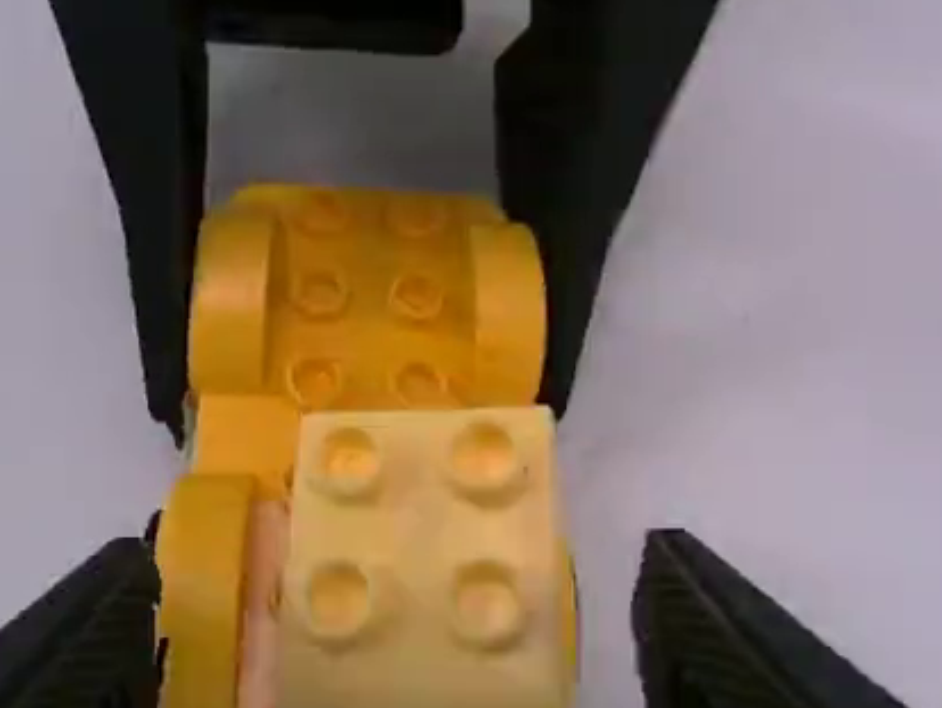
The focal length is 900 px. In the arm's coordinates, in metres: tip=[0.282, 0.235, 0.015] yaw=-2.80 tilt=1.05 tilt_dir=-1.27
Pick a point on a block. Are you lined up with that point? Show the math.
Block: at (422, 611)
Where the gripper would land if lowered straight down: (397, 605)
Error right in the image ≈ 0.003 m
Error up in the image ≈ -0.001 m
Image right, in the arm's axes = (cos(yaw), sin(yaw)) = (cos(-2.80), sin(-2.80)) = (-0.942, -0.335)
Image up, in the arm's axes = (-sin(yaw), cos(yaw)) = (0.335, -0.942)
Move = error right × image right + error up × image up = 0.003 × (-0.942, -0.335) + (-0.001) × (0.335, -0.942) = (-0.003, 0.000) m
Target = tip + move = (0.282, 0.235) + (-0.003, 0.000) = (0.279, 0.235) m
Length of the move = √((-0.003)² + 0.000²) = 0.003 m
Lined up (within 0.02 m)? 0.003 < 0.02, so yes
